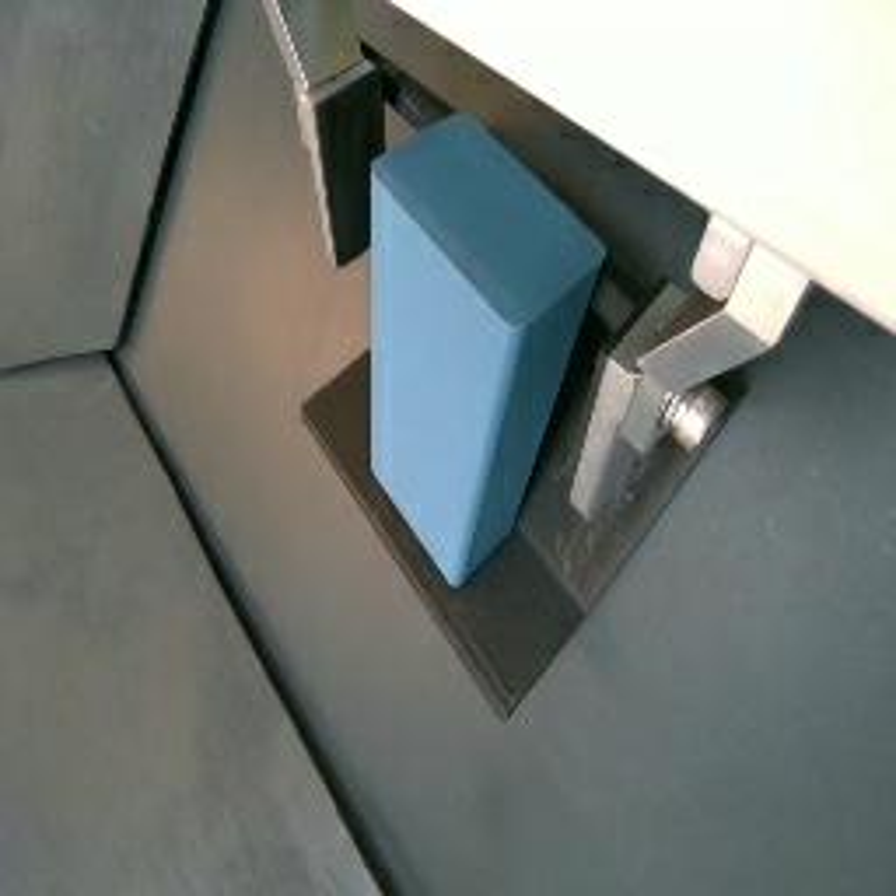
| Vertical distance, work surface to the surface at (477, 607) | 2.8 cm |
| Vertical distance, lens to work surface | 19.3 cm |
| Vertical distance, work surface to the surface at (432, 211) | 8.7 cm |
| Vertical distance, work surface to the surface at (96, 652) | 5.6 cm |
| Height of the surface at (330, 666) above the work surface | 0.0 cm |
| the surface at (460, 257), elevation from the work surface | 8.9 cm |
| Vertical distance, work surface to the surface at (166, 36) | 1.8 cm |
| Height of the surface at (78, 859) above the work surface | 8.4 cm |
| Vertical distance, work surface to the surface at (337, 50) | 8.5 cm |
